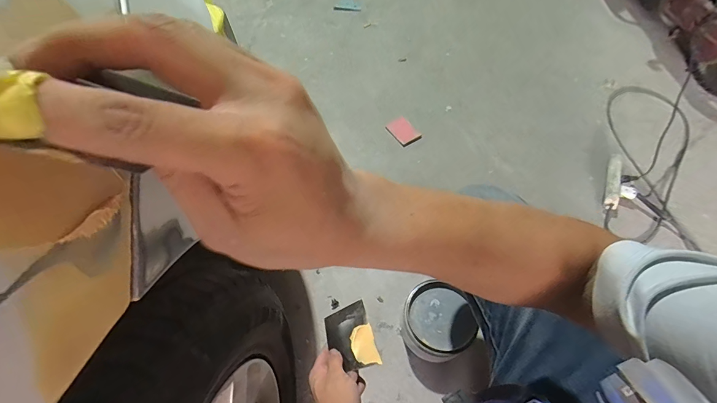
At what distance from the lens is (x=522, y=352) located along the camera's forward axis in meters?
0.451

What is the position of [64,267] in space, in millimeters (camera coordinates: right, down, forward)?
(-120, 27, 139)

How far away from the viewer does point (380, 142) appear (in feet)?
3.447

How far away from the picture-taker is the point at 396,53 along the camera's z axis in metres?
1.274

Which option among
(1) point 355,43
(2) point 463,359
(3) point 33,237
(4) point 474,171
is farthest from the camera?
(1) point 355,43

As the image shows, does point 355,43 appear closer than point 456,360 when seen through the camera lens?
No

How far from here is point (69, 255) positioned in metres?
0.142

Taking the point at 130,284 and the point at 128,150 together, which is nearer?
the point at 128,150

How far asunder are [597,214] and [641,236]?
0.145m

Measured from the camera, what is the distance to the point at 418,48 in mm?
1273

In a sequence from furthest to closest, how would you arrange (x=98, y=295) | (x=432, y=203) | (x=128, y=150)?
1. (x=432, y=203)
2. (x=98, y=295)
3. (x=128, y=150)

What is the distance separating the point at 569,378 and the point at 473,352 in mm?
291

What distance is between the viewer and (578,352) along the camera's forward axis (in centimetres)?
41.5

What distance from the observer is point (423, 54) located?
126.4 centimetres

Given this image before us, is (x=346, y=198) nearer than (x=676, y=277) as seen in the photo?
Yes

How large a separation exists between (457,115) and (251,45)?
0.799 m

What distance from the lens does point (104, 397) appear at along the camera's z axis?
220 mm

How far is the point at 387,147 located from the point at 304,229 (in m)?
0.918

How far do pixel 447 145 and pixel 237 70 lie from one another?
999 millimetres

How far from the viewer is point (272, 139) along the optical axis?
11.6cm

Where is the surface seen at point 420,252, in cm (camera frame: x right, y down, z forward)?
(3.6, 3.0, 20.0)

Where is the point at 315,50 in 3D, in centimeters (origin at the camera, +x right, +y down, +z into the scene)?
(-16.0, -56.0, 126.4)

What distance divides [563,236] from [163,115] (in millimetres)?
270
